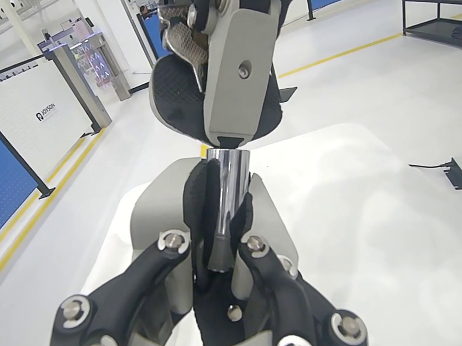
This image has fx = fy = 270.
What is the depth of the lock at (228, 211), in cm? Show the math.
Real size ≈ 4.8 cm
Opposite edges: (228, 149), (229, 270)
Size in pixels = √((229 − 228)² + (270 − 149)²) = 121 px
Depth = focal length × real size / size in pixels = 270 × 4.8 / 121 = 10.7 cm
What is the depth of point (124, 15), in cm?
430.1
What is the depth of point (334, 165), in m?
0.496
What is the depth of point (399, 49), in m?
2.298
